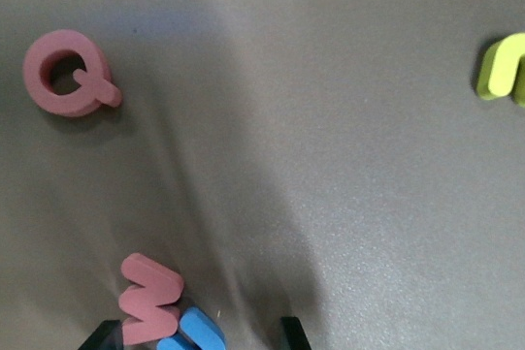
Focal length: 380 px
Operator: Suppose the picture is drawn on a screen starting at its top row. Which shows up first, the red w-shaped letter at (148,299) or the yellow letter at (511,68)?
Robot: the yellow letter
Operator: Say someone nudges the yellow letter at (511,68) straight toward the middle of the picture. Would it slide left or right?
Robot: left
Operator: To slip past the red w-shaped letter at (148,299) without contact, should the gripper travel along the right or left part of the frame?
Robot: right
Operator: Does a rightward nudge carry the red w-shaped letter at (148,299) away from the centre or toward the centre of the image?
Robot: toward the centre
